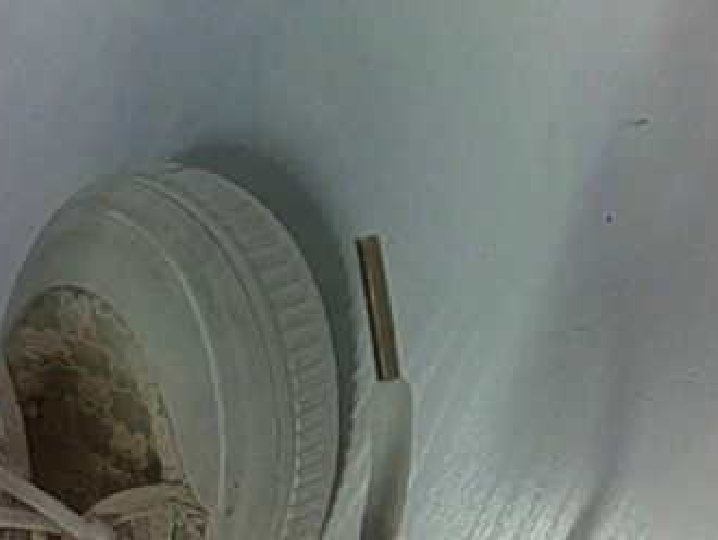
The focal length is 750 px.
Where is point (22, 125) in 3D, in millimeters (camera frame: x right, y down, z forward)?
(-124, -51, 254)

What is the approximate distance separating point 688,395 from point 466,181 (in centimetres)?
7.6

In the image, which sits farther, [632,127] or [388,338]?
[388,338]

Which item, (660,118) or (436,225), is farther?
(436,225)

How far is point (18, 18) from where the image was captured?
0.848ft

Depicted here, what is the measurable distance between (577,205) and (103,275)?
114mm

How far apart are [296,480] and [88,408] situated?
56 millimetres

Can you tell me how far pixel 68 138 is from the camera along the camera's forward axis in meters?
0.243

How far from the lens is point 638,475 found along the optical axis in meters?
0.169

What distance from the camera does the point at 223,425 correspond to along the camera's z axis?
163 millimetres

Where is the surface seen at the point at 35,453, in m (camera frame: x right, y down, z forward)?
(-0.085, 0.050, 0.183)

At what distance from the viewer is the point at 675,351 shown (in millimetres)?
166

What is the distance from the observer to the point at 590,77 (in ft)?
0.572

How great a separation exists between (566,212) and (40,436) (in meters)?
0.147

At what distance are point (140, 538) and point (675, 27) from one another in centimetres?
18.0

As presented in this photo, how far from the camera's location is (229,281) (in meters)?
0.166

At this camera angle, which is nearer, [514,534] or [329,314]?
[514,534]

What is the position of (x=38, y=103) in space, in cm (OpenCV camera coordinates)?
(-11.7, -5.8, 25.1)

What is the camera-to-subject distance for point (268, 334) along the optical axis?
0.170 metres

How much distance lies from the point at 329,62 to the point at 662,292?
108 mm

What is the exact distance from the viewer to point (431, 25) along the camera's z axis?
0.191 metres
